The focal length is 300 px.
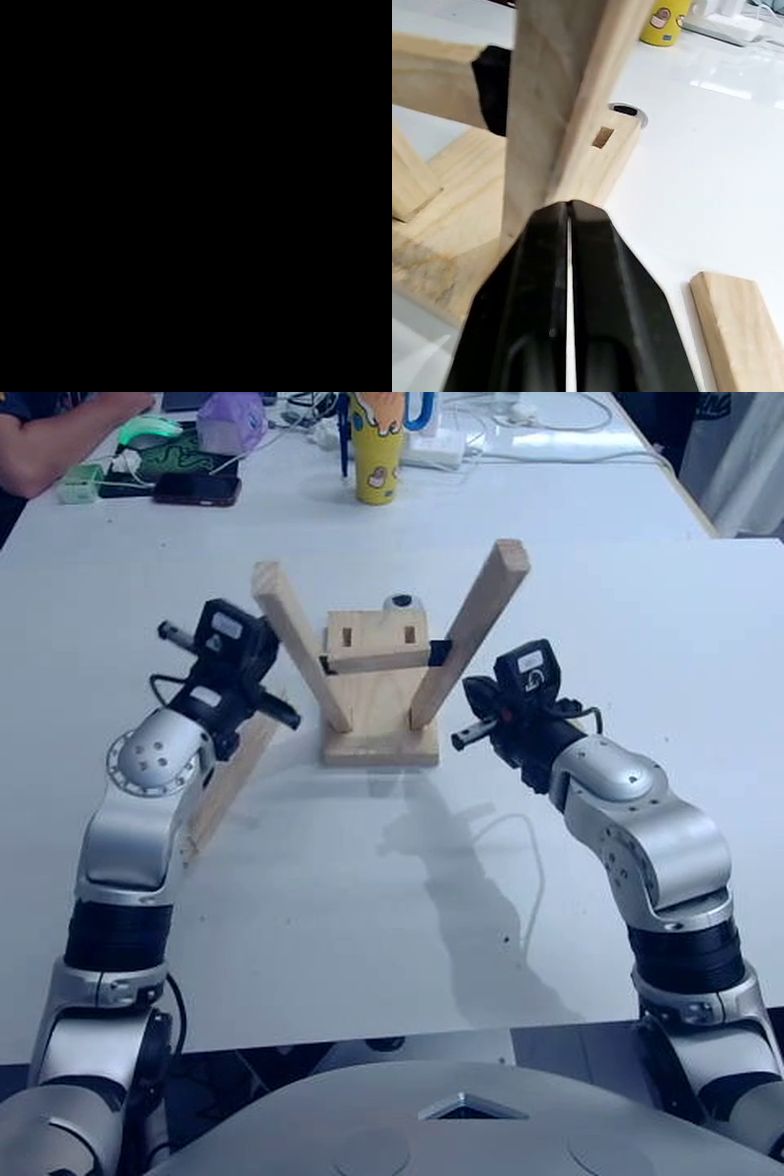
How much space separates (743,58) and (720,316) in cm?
51.6

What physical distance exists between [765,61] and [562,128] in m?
0.601

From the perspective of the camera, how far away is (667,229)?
0.812ft

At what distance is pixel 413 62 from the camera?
0.319ft

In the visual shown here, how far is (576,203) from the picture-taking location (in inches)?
3.47

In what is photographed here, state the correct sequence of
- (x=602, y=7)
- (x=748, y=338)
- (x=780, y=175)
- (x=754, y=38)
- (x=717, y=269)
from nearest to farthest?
1. (x=602, y=7)
2. (x=748, y=338)
3. (x=717, y=269)
4. (x=780, y=175)
5. (x=754, y=38)

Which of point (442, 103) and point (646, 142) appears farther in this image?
point (646, 142)

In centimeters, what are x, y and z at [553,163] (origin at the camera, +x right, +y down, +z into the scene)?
(-1.1, -1.0, 9.5)

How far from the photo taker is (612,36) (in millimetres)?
67

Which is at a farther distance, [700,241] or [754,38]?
[754,38]

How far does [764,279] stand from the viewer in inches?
8.96

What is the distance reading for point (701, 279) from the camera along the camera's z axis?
198 millimetres

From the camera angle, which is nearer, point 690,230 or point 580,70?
point 580,70

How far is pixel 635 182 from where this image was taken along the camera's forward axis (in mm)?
281

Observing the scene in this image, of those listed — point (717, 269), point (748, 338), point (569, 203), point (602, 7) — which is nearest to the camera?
point (602, 7)

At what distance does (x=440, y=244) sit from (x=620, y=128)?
207 mm

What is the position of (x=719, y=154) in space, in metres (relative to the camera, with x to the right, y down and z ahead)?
(0.136, -0.043, 0.330)

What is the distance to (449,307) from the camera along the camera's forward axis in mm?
159

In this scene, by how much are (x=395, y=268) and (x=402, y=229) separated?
0.091 ft

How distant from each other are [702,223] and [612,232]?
200 millimetres

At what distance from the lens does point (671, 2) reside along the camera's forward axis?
495 millimetres

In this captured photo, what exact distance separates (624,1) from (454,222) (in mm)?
175

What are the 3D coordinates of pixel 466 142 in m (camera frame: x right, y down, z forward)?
(-0.106, -0.047, 0.253)
